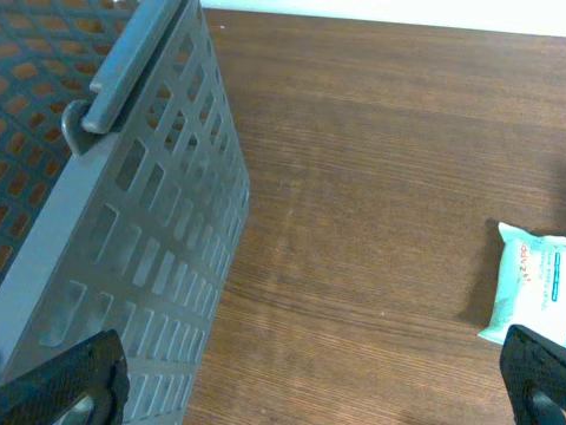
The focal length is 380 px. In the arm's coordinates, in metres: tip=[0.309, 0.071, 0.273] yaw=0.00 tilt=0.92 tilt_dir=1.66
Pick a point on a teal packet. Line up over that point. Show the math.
Teal packet: pixel (546, 261)
Where the gripper would land: (350, 386)
Gap right in the image ≈ 0.179 m
Gap up in the image ≈ 0.100 m
Image right, in the arm's axes = (cos(yaw), sin(yaw)) = (cos(0.00), sin(0.00)) = (1.000, 0.000)
Image up, in the arm's axes = (-sin(yaw), cos(yaw)) = (0.000, 1.000)
Move = gap right × image right + gap up × image up = 0.179 × (1.000, 0.000) + 0.100 × (0.000, 1.000) = (0.179, 0.100) m
Goal = tip + move = (0.309, 0.071) + (0.179, 0.100) = (0.488, 0.171) m
Distance to move = √(0.179² + 0.100²) = 0.205 m
Lined up to begin with (within 0.02 m)? 0.205 ≥ 0.02, so no
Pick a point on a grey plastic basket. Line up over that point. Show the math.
Grey plastic basket: pixel (119, 265)
Where the gripper would land: (350, 386)
Gap right in the image ≈ -0.098 m
Gap up in the image ≈ 0.044 m
Image right, in the arm's axes = (cos(yaw), sin(yaw)) = (cos(0.00), sin(0.00)) = (1.000, 0.000)
Image up, in the arm's axes = (-sin(yaw), cos(yaw)) = (0.000, 1.000)
Move = gap right × image right + gap up × image up = -0.098 × (1.000, 0.000) + 0.044 × (0.000, 1.000) = (-0.098, 0.044) m
Goal = tip + move = (0.309, 0.071) + (-0.098, 0.044) = (0.211, 0.115) m
Distance to move = √((-0.098)² + 0.044²) = 0.107 m
Lined up to begin with (within 0.02 m)? 0.107 ≥ 0.02, so no
